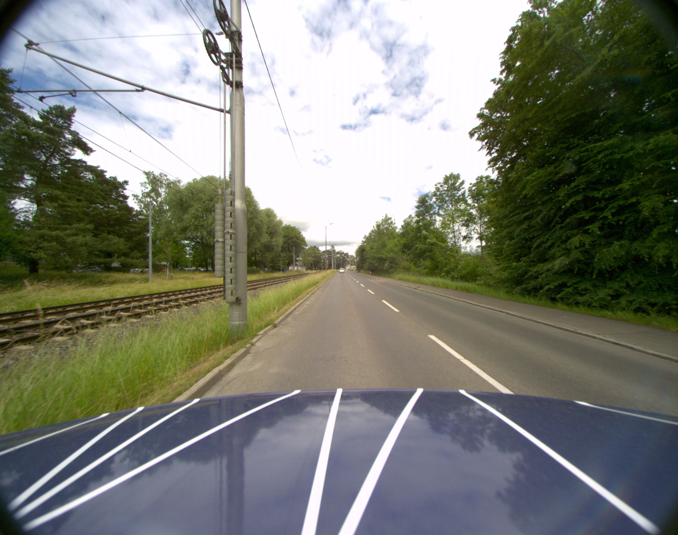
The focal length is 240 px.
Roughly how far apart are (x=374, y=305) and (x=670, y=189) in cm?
960

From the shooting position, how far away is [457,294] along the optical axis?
1397 centimetres

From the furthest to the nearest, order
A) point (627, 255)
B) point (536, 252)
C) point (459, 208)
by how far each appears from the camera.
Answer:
point (459, 208), point (536, 252), point (627, 255)

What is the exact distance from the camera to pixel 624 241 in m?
7.66

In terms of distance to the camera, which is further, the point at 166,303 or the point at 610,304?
the point at 166,303

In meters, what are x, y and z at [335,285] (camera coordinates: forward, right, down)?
(23.02, -0.42, 1.47)

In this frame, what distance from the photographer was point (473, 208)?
2522 centimetres

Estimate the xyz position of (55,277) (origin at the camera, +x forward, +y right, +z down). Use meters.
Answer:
(19.47, -23.26, 0.56)

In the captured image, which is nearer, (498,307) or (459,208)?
(498,307)

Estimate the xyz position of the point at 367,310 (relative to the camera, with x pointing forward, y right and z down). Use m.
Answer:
(9.32, 1.07, 1.58)

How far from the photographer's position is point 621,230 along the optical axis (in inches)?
309

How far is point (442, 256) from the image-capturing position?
22.8 meters

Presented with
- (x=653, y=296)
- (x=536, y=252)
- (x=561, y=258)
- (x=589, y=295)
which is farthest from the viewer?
(x=536, y=252)

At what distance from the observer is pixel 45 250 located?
1691 cm

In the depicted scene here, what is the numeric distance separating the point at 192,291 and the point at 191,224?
2031cm

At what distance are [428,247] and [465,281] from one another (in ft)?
14.7

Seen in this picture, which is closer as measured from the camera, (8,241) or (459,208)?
(8,241)

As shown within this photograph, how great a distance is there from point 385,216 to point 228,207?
45.4 m

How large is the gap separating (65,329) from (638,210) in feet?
57.6

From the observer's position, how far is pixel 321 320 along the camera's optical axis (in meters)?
7.76

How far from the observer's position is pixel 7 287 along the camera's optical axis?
15220mm

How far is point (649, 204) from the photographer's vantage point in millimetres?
6675

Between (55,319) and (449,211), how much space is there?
90.6 feet
